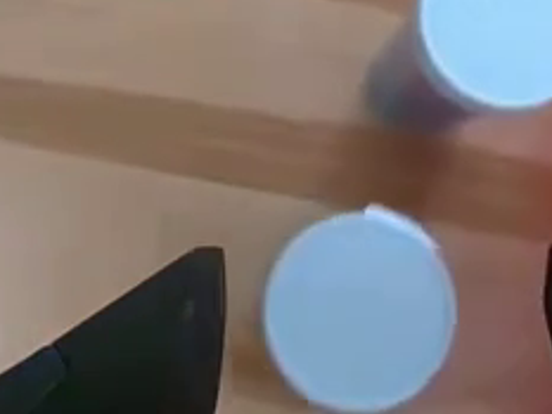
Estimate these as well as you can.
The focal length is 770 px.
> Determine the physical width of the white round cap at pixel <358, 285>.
about 26mm
